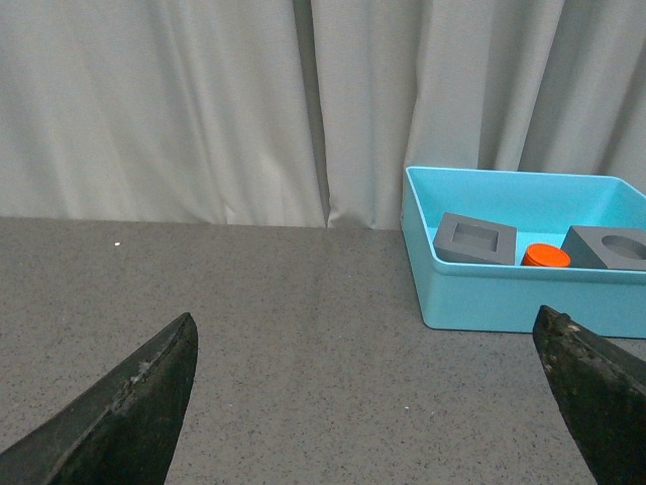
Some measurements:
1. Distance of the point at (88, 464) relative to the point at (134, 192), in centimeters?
63.3 centimeters
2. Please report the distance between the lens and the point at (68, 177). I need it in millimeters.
618 millimeters
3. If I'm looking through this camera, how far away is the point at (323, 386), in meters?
0.400 meters
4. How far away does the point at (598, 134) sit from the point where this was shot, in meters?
0.593 meters
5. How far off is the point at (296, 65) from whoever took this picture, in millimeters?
518 millimeters
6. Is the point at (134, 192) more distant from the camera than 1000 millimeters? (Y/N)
N
